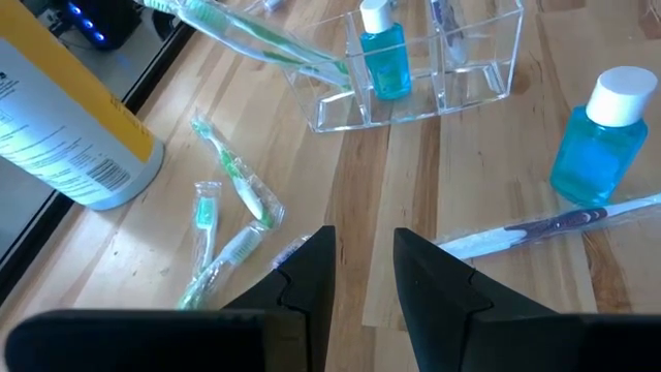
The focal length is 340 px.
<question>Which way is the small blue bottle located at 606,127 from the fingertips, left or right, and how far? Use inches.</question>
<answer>Close to 5.3 in to the right.</answer>
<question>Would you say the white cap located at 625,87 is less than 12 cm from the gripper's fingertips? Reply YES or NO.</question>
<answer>NO</answer>
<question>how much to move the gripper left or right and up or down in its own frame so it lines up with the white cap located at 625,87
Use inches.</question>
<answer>To center the white cap located at 625,87 on the tool axis, the gripper moves 5.2 in to the right and 1.8 in up.</answer>
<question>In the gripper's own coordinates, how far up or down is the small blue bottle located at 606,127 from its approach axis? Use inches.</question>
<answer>For the arm to point straight at the small blue bottle located at 606,127, its up/down shift in the gripper's frame is 1.0 in up.</answer>
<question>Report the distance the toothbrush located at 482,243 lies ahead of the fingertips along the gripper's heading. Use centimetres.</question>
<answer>10.6 cm more.</answer>
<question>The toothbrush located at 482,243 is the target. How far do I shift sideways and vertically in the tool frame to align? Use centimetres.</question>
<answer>Aligning the claw with the toothbrush located at 482,243 in the gripper frame takes 9.2 cm to the right and 5.8 cm down.</answer>
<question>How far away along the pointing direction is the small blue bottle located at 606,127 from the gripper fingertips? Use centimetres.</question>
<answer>Still 8.1 cm.</answer>
